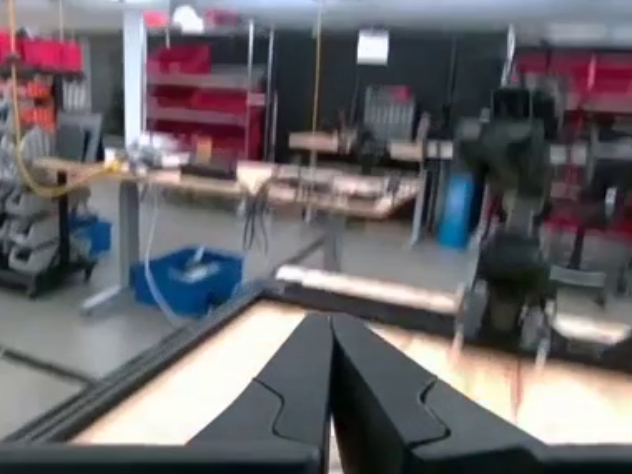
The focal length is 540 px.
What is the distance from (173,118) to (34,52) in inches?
98.14

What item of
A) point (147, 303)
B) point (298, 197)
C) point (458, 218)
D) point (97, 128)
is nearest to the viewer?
point (298, 197)

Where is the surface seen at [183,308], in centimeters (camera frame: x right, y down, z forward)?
(-69.0, 37.1, 275.4)

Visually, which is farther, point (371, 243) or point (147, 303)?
point (371, 243)

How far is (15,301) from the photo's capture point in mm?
2785

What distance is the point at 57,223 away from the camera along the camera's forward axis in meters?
2.911

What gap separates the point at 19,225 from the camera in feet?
9.064

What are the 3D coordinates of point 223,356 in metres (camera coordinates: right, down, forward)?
(-0.117, 0.151, 0.671)

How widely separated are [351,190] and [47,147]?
5.166 ft

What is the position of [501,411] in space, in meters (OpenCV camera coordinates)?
(0.204, 0.193, 0.602)

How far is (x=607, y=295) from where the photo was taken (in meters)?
3.650

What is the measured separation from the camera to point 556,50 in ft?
13.583

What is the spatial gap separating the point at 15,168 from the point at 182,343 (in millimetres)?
2398

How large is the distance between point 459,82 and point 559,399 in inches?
171.82

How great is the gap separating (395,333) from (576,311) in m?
2.894

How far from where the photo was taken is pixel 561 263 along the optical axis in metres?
3.921

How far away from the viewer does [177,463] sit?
3.5 cm

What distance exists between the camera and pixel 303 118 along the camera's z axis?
503.4cm

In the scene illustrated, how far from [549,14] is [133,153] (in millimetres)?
3545

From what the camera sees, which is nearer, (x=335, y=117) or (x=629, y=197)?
(x=629, y=197)

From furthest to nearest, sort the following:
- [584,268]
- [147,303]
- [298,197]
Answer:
1. [584,268]
2. [147,303]
3. [298,197]

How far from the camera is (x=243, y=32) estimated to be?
4.931 metres

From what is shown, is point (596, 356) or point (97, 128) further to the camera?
point (97, 128)
